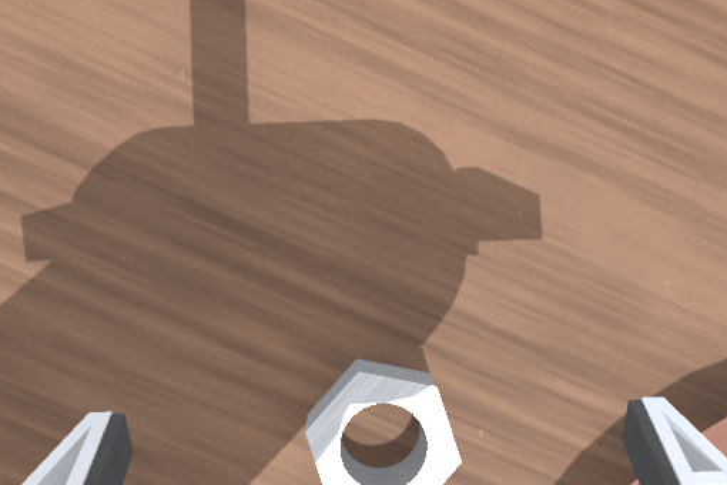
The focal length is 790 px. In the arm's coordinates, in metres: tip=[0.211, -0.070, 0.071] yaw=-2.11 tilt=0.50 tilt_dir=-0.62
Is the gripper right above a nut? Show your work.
Nut: pixel (382, 388)
Where the gripper would land: (359, 329)
Error right in the image ≈ 0.006 m
Error up in the image ≈ -0.014 m
Image right, in the arm's axes = (cos(yaw), sin(yaw)) = (cos(-2.11), sin(-2.11)) = (-0.513, -0.858)
Image up, in the arm's axes = (-sin(yaw), cos(yaw)) = (0.858, -0.513)
Move = error right × image right + error up × image up = 0.006 × (-0.513, -0.858) + (-0.014) × (0.858, -0.513) = (-0.015, 0.002) m
Goal = tip + move = (0.211, -0.070) + (-0.015, 0.002) = (0.196, -0.068) m
Length of the move = √((-0.015)² + 0.002²) = 0.015 m
Lined up (within 0.02 m)? 0.015 < 0.02, so yes
